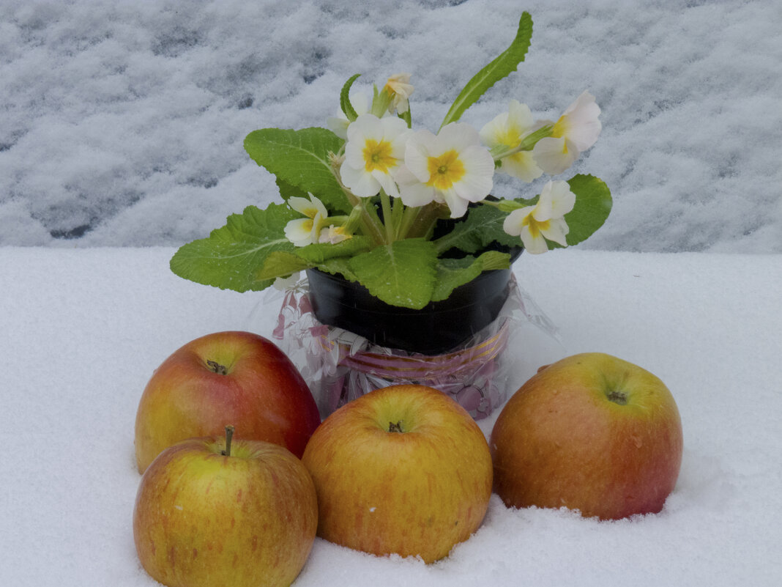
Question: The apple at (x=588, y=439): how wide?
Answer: 8cm.

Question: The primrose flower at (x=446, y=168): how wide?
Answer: 4cm.

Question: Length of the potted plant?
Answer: 19cm.

